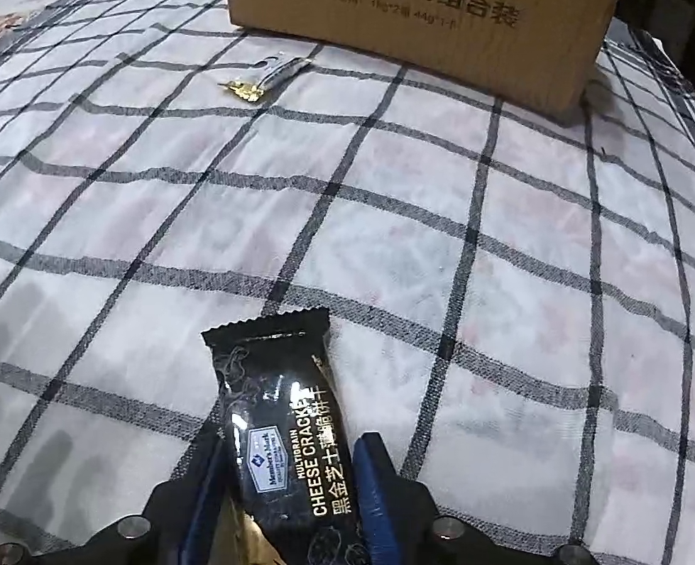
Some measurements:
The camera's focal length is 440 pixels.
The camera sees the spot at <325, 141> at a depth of 20.1 cm.
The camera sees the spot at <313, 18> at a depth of 24.4 cm.
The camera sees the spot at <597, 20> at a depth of 16.9 cm.
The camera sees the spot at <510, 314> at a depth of 15.6 cm.
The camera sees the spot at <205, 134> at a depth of 20.0 cm.
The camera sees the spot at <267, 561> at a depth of 9.6 cm.
